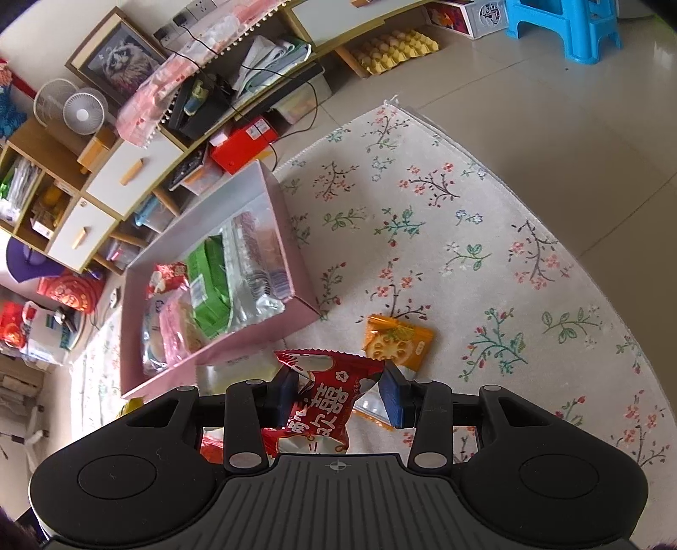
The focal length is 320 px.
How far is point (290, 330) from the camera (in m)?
0.262
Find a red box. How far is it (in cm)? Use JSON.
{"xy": [250, 140], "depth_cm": 95.1}
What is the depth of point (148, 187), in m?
0.934
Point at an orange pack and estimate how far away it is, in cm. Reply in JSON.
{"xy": [391, 339], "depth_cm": 21.5}
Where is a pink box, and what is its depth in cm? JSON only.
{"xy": [203, 220], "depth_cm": 36.5}
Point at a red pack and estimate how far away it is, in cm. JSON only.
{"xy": [332, 380], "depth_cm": 12.2}
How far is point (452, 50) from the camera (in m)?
0.818
